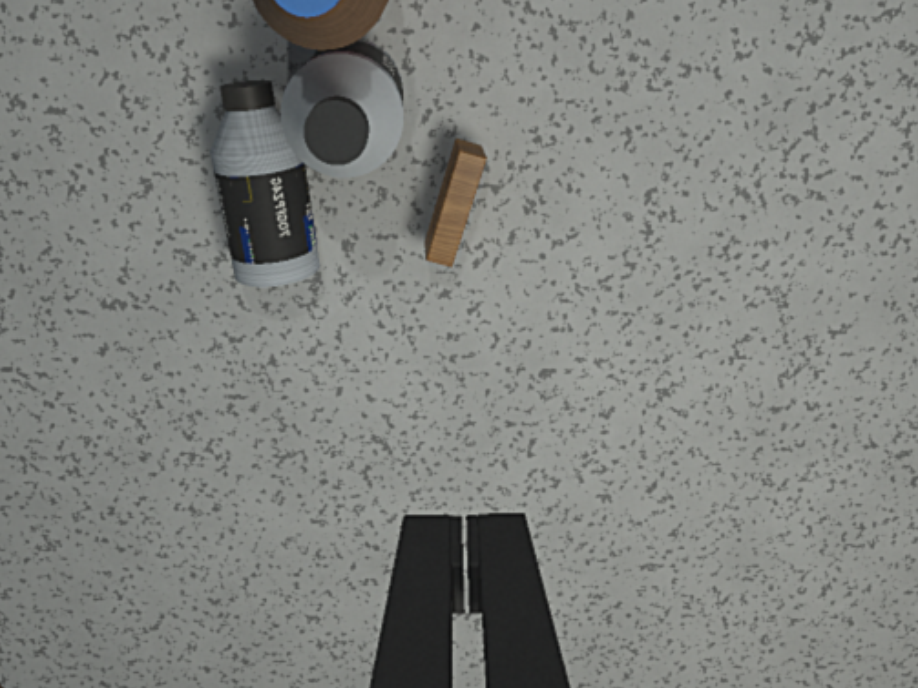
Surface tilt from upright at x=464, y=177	89 degrees
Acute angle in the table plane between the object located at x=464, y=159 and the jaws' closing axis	72 degrees
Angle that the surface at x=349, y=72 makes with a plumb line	35 degrees
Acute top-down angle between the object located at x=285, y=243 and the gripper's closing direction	88 degrees
